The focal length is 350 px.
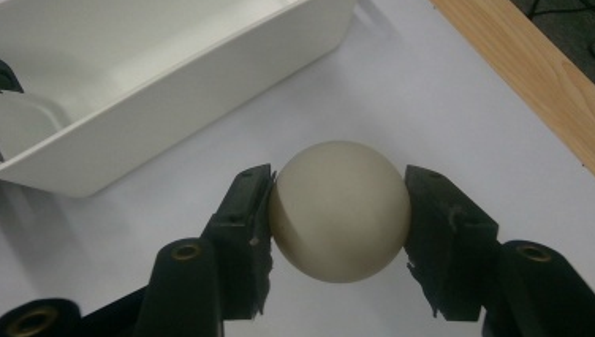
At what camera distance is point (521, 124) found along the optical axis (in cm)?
30.7

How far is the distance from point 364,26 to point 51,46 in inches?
10.02

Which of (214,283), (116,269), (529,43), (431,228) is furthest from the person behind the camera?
(529,43)

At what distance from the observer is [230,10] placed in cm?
31.7

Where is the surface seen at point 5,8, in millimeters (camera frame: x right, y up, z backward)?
(-172, 94, -207)

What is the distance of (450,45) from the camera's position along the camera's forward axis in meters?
0.326

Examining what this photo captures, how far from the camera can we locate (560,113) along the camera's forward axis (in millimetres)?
334

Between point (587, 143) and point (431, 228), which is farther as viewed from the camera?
point (587, 143)

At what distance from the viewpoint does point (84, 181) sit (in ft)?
0.769

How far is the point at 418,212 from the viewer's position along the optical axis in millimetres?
90

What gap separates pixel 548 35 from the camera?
1.123 meters

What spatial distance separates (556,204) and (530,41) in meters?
0.180

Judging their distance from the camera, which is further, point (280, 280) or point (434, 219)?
point (280, 280)

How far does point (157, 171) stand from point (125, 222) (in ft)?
0.147

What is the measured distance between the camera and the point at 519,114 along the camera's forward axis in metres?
0.310

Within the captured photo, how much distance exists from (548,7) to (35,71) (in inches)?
57.46

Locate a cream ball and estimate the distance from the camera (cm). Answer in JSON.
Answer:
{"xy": [341, 212], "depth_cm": 8.7}

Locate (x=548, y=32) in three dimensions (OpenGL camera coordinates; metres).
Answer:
(0.832, 0.451, -1.126)
